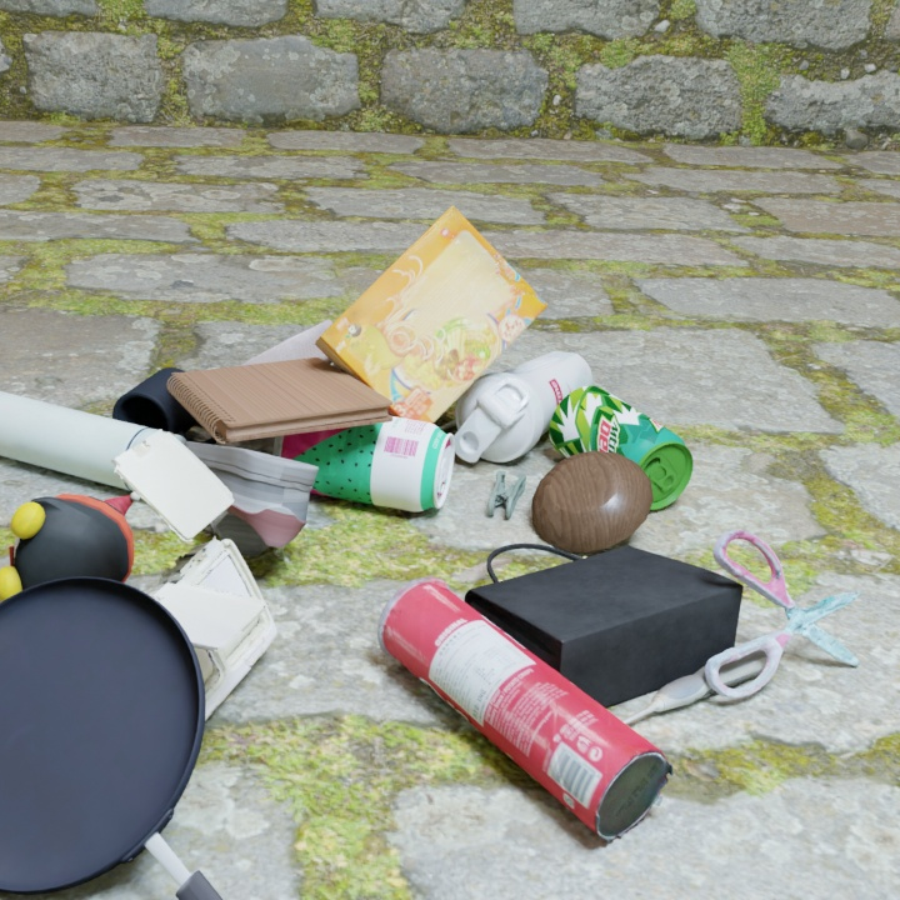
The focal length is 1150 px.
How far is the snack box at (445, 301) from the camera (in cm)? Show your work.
Edges: (367, 385), (500, 253)
Physical size across the line of sight ≈ 19.4 cm
Size in the image = √((500 − 367)² + (385 − 253)²) = 187 px
Distance = focal length × physical size / size in the image = 1150 × 19.4 / 187 = 119.3 cm
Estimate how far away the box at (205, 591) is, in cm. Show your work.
Edges: (146, 430), (234, 688)
Physical size across the line of sight ≈ 19.1 cm
Size in the image = √((234 − 146)² + (688 − 430)²) = 273 px
Distance = focal length × physical size / size in the image = 1150 × 19.1 / 273 = 80.5 cm
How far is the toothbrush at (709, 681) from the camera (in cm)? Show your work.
Edges: (621, 718), (784, 637)
Physical size across the line of sight ≈ 13.7 cm
Size in the image = √((784 − 621)² + (718 − 637)²) = 182 px
Distance = focal length × physical size / size in the image = 1150 × 13.7 / 182 = 86.6 cm
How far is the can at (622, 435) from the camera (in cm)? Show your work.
Edges: (557, 405), (686, 486)
Physical size across the line of sight ≈ 15.6 cm
Size in the image = √((686 − 557)² + (486 − 405)²) = 152 px
Distance = focal length × physical size / size in the image = 1150 × 15.6 / 152 = 118.0 cm
